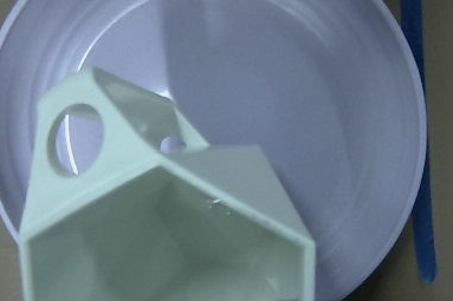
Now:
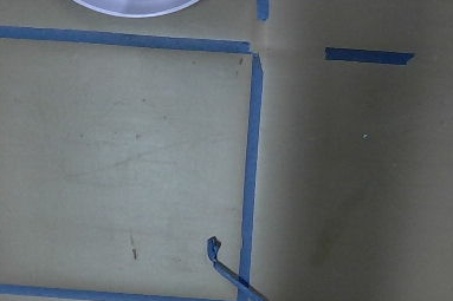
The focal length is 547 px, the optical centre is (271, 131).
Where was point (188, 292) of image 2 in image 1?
out of view
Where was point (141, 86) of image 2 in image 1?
out of view
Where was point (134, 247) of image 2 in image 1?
out of view
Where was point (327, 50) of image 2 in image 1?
out of view
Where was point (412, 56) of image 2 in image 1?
out of view
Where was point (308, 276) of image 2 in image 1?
out of view
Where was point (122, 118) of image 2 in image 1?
out of view
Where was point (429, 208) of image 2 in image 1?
out of view
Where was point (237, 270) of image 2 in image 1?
out of view
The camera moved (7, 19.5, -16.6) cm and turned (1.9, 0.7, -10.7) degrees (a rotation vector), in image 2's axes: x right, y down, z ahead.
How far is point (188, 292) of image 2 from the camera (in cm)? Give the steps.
Match in image 1: out of view, so can't triangulate
Estimated depth ≈ 50.9 cm
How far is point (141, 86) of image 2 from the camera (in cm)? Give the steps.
Match in image 1: out of view, so can't triangulate
Estimated depth ≈ 46.9 cm
